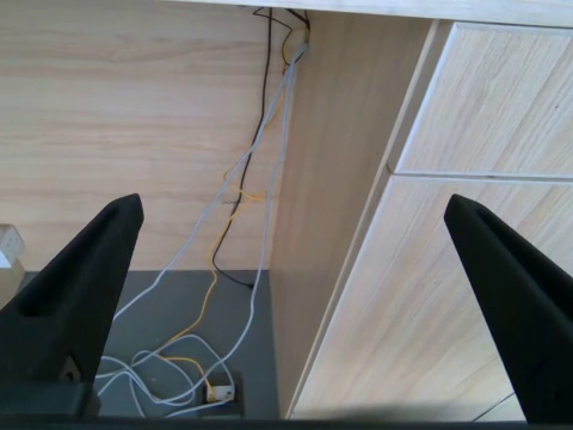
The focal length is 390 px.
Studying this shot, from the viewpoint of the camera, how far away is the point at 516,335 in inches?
3.81

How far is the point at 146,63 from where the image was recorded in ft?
2.411

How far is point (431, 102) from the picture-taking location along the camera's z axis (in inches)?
12.66

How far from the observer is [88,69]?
0.731 m

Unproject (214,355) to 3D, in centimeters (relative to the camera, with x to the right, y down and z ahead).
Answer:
(-18.9, 36.9, 101.2)

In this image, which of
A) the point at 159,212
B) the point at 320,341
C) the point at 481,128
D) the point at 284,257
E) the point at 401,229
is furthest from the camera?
the point at 159,212

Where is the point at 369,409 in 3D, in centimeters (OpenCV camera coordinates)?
(16.2, 38.3, 77.2)

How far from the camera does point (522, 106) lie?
1.101 feet

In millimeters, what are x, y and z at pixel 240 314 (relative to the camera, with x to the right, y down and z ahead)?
(-128, 281, 1085)

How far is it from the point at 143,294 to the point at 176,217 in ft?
0.854

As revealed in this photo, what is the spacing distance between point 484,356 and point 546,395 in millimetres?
629

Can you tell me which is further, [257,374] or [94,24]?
[257,374]

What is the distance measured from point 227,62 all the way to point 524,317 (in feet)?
2.416

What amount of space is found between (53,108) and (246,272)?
65.4 centimetres

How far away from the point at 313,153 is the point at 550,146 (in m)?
0.323

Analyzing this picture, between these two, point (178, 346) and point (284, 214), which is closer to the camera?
point (284, 214)

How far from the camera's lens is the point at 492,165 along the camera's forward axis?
15.19 inches

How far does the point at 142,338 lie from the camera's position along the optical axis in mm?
1022

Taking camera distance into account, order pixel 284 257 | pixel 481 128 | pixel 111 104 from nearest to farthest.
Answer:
pixel 481 128
pixel 111 104
pixel 284 257

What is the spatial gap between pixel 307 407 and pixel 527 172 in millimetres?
573

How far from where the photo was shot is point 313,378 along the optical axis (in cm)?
65.0

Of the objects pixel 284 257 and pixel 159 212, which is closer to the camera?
pixel 284 257

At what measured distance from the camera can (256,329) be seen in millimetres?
1068
